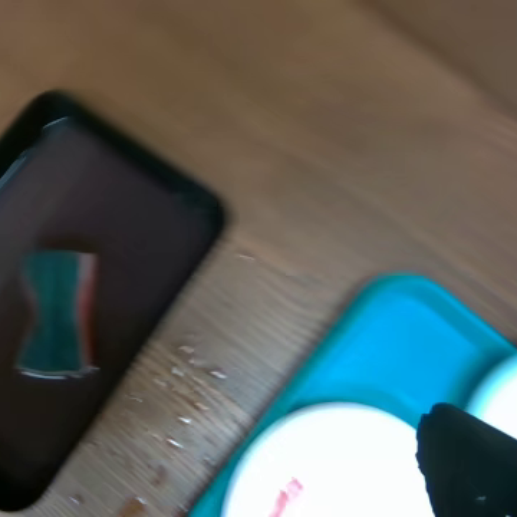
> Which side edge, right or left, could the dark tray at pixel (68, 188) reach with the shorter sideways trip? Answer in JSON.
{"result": "left"}
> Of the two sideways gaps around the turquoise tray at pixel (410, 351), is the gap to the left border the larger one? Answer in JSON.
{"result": "yes"}
